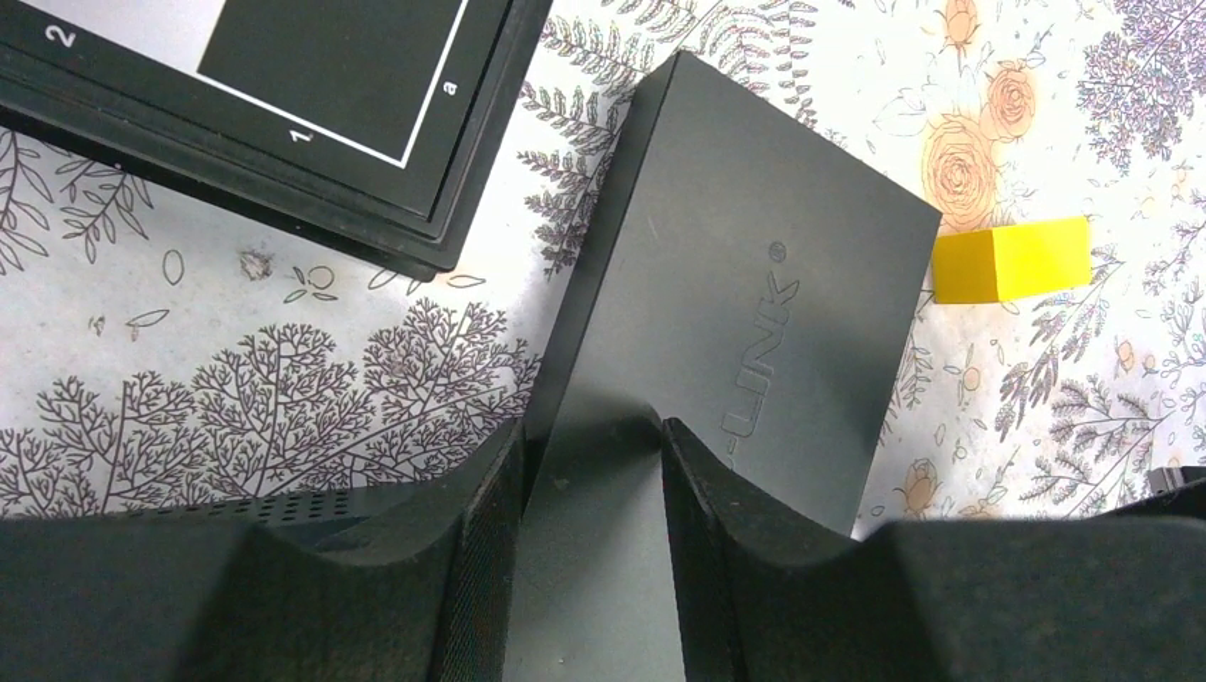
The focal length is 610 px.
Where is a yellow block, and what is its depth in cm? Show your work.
Position in the image: (1003, 263)
Edge pixels: (1006, 226), (1016, 298)
Size in pixels = √((1016 - 1006)² + (298 - 226)²) = 73 px
Real size ≈ 2.4 cm
Depth = focal length · real size / size in pixels = 610 · 2.4 / 73 = 20.1 cm
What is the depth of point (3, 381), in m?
0.12
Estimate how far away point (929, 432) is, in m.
0.22
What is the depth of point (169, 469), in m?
0.13
